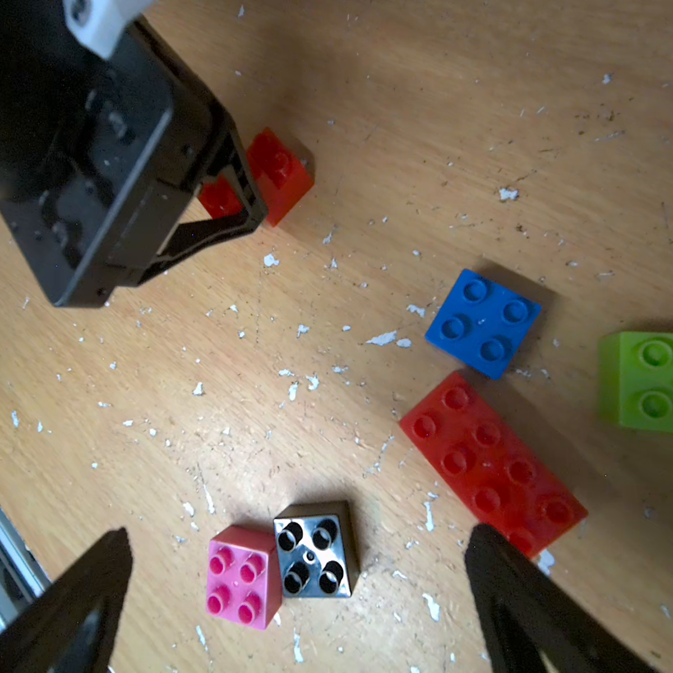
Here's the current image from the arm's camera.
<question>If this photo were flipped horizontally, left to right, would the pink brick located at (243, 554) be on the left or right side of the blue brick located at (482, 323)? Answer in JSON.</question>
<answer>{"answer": "right"}</answer>
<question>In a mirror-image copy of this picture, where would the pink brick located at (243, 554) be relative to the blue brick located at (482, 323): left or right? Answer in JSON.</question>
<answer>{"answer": "right"}</answer>
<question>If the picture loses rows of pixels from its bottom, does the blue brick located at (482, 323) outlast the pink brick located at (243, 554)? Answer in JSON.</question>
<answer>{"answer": "yes"}</answer>
